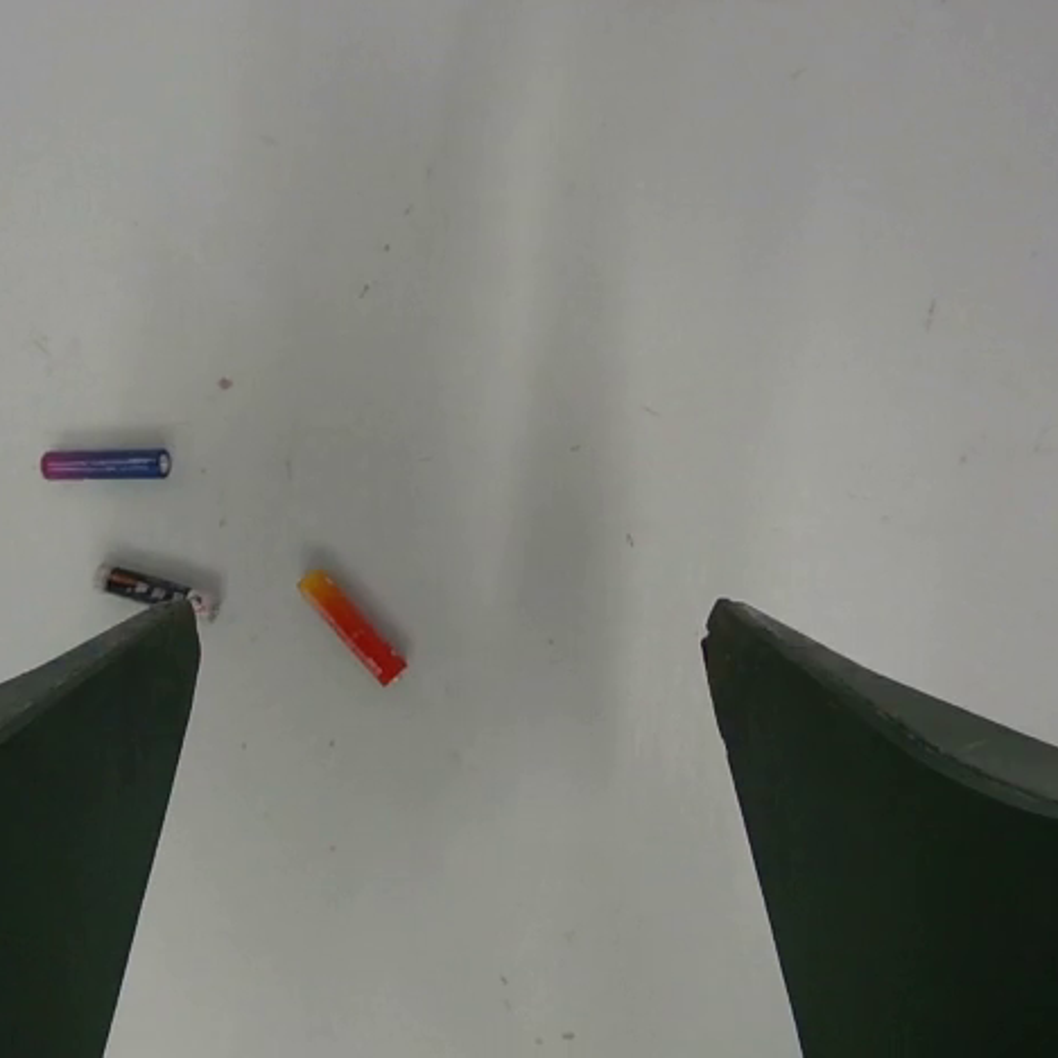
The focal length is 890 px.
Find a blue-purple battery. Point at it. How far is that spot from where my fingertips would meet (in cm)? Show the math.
Where the fingertips would meet: at (448, 621), depth ~ 14.9 cm
Blue-purple battery: at (136, 464), depth ~ 29.1 cm
Forward = object depth - fingertip depth = 29.1 - 14.9 = 14.2 cm
Right of the fingertips ~ -10.4 cm
Down from the fingertips ~ -3.6 cm
Total distance = sqrt(forward**2 + right**2 + down**2) = sqrt(14.2**2 + (-10.4)**2 + (-3.6)**2) = 18.0 cm
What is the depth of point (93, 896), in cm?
10.9
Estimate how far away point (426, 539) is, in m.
0.285
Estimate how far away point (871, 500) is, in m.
0.267
